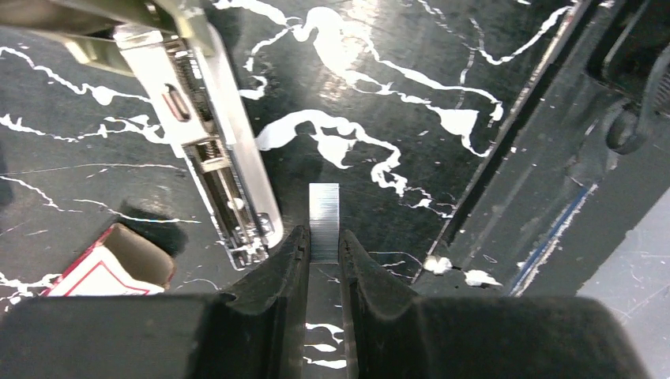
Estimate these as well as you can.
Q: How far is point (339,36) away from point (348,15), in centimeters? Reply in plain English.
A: Taking depth into account, point (339,36) and point (348,15) are 0.9 centimeters apart.
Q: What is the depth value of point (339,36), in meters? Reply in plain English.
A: From the viewpoint of this photo, point (339,36) is 0.138 meters away.
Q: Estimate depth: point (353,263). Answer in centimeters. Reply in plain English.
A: The range from the camera to point (353,263) is 10.0 centimeters.
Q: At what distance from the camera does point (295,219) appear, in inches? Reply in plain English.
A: Point (295,219) lies at roughly 6.9 inches from the camera.
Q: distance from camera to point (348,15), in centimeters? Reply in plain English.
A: Point (348,15) appears at a camera distance of 13.5 centimeters.
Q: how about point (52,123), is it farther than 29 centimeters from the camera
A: no
